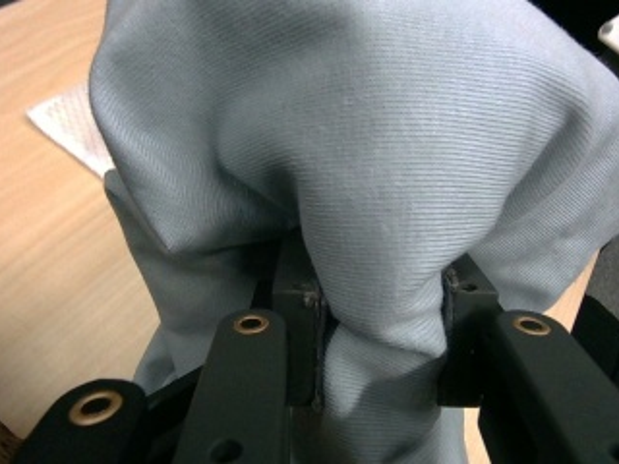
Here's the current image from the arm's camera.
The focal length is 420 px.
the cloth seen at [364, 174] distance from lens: 6.8 centimeters.
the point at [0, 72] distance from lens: 38.1 centimeters.
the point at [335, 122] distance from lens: 6.9 centimeters.
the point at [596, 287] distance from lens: 118.4 centimeters.
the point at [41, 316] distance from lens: 28.8 centimeters.
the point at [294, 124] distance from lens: 7.2 centimeters.
